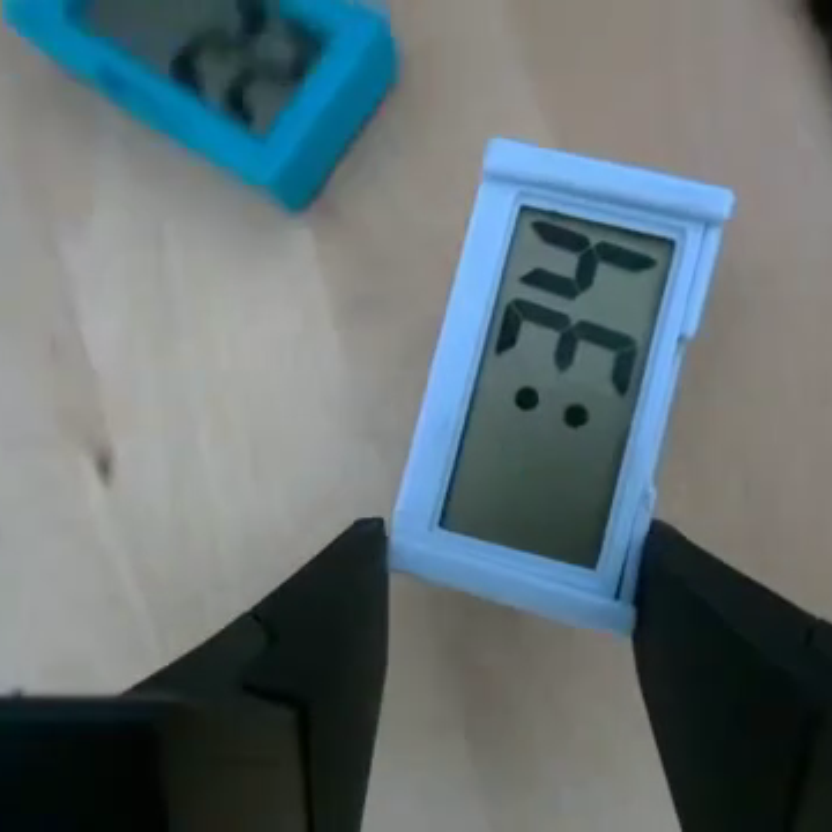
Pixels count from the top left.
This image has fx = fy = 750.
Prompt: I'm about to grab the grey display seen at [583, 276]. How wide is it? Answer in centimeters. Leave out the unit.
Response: 2

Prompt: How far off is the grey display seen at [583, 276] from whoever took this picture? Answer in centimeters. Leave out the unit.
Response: 10

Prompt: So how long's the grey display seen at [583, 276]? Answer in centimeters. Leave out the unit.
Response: 5

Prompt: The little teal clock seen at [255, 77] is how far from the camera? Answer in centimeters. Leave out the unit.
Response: 13

